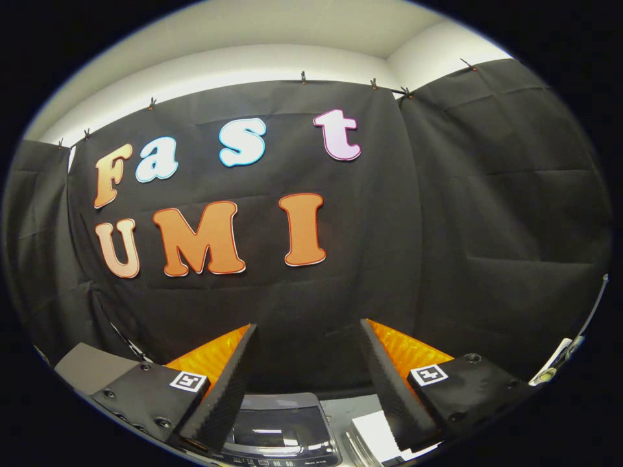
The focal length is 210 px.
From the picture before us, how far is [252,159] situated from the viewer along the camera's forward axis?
0.77 meters

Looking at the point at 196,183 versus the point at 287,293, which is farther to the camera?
the point at 287,293

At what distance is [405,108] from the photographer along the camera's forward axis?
91.3 centimetres

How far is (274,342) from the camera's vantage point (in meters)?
0.84

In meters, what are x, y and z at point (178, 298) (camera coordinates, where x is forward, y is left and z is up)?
(0.742, 0.588, -0.325)

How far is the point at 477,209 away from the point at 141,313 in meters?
1.68

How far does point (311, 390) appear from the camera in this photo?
2.976ft

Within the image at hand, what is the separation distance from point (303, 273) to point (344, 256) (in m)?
0.19

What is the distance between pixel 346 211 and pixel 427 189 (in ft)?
1.47

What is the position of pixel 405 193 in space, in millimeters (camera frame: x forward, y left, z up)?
(933, -459, 225)

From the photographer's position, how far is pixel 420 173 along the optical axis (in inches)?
36.16

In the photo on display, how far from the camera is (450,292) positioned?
2.543 feet

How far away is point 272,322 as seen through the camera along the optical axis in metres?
0.83

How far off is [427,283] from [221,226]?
98.8cm

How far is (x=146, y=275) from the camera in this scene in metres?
0.70

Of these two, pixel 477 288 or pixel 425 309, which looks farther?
pixel 425 309

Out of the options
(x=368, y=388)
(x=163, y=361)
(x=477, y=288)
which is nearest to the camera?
(x=477, y=288)
